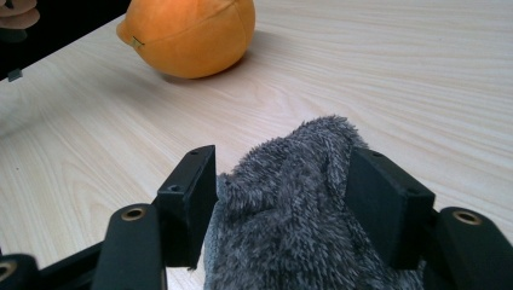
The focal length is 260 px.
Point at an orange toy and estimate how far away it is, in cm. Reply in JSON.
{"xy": [189, 35], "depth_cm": 25.2}
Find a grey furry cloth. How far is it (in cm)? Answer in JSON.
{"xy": [287, 242], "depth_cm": 10.7}
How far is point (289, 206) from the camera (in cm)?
13.2
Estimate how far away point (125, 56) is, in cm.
41.2
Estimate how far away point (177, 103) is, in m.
0.288
